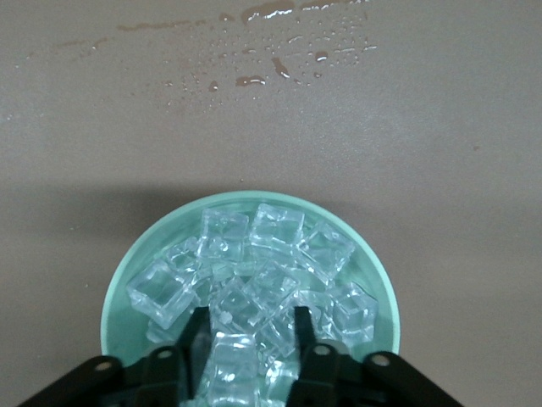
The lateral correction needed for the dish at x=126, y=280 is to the left.
